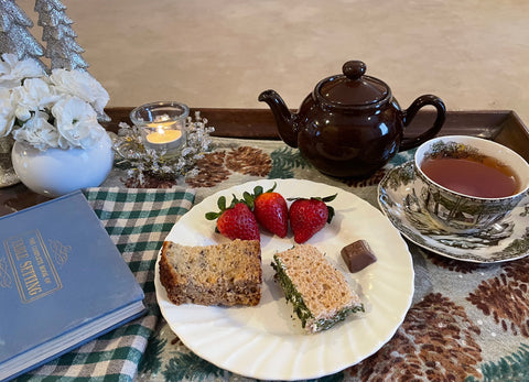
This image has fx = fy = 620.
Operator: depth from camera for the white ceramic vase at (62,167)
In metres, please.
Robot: approx. 0.702 m
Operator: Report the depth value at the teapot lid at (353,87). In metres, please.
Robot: approx. 0.685 m
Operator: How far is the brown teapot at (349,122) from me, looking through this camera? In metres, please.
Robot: approx. 0.683 m
